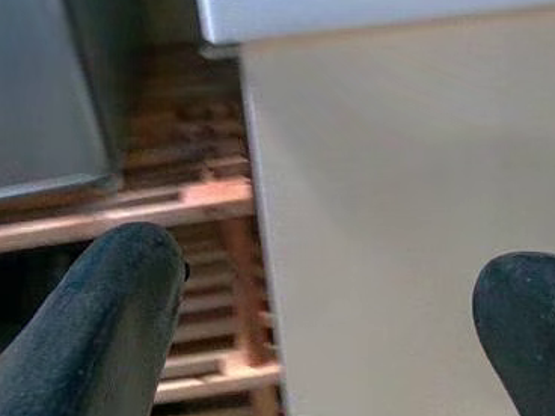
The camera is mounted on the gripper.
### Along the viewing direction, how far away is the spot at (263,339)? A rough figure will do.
486mm

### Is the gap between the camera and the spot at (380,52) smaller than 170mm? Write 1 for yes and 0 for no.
0

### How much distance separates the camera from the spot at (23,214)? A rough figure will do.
435mm

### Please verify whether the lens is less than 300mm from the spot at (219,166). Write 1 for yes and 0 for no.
0

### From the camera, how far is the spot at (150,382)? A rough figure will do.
89mm

